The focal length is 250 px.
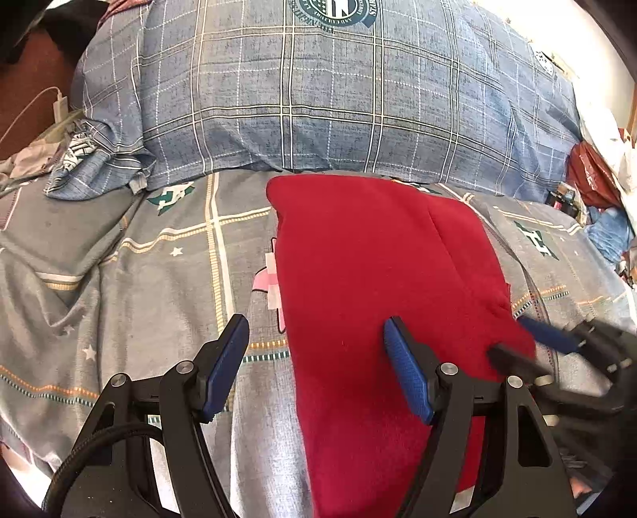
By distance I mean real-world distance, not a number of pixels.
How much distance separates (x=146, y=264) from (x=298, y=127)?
289 millimetres

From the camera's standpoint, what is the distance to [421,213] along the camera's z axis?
0.16 metres

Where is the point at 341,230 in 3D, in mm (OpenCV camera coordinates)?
(15, -17, 139)

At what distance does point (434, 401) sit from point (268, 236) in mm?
230

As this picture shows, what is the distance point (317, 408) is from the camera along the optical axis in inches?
3.78

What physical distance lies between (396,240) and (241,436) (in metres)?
0.16

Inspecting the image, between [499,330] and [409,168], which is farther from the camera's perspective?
[409,168]

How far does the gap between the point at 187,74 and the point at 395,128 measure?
363mm

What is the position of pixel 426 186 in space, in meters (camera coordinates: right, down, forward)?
(0.201, -0.134, 0.399)

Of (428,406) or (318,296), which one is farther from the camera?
(318,296)

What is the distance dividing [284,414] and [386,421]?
0.08 meters

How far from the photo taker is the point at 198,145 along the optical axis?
0.34 m

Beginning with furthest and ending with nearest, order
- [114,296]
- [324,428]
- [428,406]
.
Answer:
[114,296] > [324,428] > [428,406]

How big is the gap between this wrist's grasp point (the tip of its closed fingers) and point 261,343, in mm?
65

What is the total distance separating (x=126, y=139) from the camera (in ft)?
0.93

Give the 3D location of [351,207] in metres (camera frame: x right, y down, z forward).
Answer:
(0.022, -0.032, 0.148)

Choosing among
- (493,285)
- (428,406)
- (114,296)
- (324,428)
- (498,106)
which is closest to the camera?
(428,406)

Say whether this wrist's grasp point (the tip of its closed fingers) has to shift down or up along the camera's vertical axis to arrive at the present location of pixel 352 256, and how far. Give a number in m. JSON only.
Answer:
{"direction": "up", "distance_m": 0.037}

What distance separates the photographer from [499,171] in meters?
0.39

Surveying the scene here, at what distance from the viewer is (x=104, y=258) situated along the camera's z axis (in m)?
0.23

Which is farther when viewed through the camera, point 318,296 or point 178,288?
point 178,288

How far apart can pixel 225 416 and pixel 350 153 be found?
396mm

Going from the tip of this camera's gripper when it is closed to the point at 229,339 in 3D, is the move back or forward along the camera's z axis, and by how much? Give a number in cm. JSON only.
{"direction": "back", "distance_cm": 3.9}

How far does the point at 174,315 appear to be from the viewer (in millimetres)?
187

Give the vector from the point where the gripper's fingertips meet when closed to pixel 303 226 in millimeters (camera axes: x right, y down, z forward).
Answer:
(-7, -55, 16)

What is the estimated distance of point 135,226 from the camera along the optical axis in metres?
0.27

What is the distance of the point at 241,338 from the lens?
0.10 m
